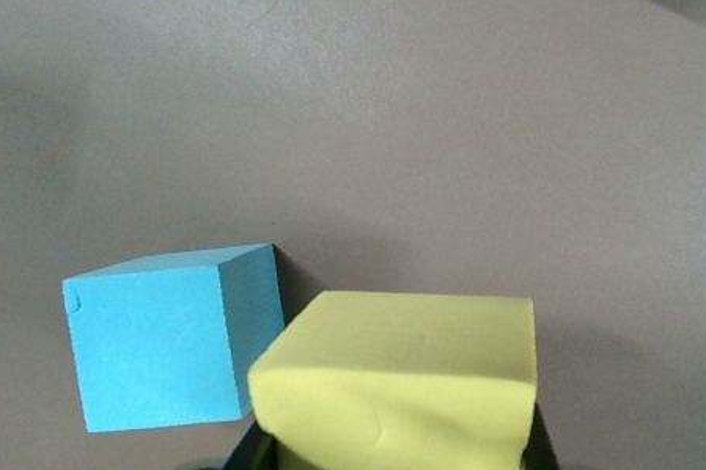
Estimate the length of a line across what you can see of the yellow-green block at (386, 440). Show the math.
Physical size: about 5.4 cm
Edges: (279, 440), (525, 440)
Size in the image = 525 - 279 = 246 px
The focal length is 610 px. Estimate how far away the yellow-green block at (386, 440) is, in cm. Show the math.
Depth = focal length * physical size / size in the image = 610 * 5.4 / 246 = 13.4 cm
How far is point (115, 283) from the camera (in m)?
0.223
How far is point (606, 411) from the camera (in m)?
0.276
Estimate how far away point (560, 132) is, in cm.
26.7
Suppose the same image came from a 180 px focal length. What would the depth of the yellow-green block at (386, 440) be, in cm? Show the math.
Depth = focal length * physical size / size in the image = 180 * 5.4 / 246 = 4.0 cm
